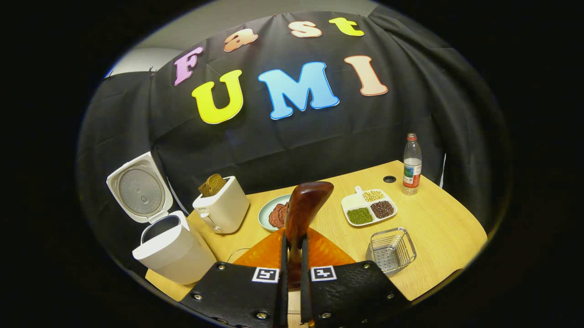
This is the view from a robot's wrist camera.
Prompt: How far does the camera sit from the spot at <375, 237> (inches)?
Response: 10.7 in

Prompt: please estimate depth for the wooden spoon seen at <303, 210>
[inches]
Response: 3.7 in

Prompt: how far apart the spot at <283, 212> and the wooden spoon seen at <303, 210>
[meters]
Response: 0.423 m

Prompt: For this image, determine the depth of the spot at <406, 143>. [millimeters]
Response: 630 mm

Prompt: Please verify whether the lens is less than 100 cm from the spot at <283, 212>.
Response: yes

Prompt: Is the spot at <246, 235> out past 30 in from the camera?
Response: no

